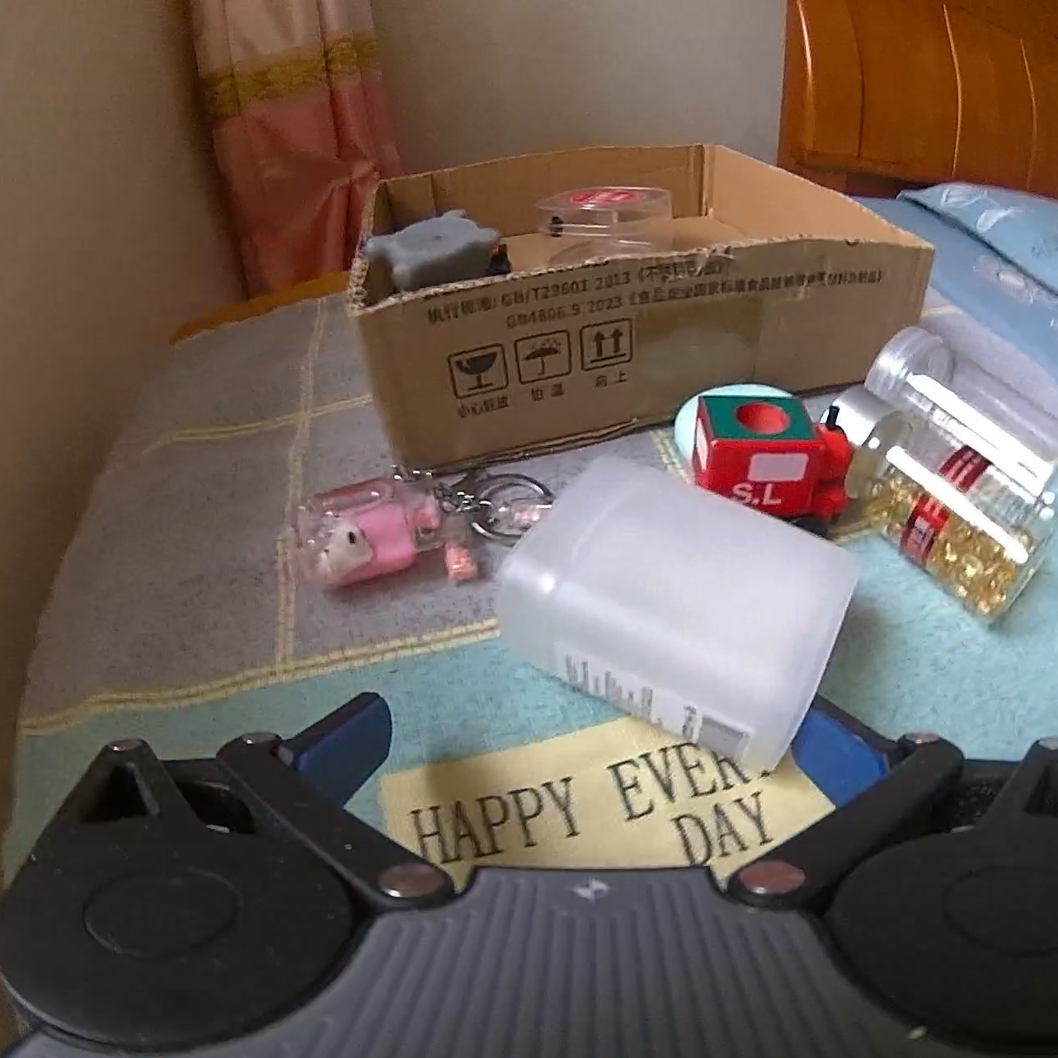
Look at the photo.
(1) To be centred horizontally in the shot, must the cardboard box at column 783, row 284 move to the right or to the left? Return JSON.
Solution: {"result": "left"}
(2) Is the frosted white container at column 664, row 597 less broad than 10 cm? Return JSON.
Solution: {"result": true}
(3) The frosted white container at column 664, row 597 doesn't move, so does the cardboard box at column 783, row 284 have to travel farther from the camera or closer to the camera to get to it? Return JSON.
Solution: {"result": "closer"}
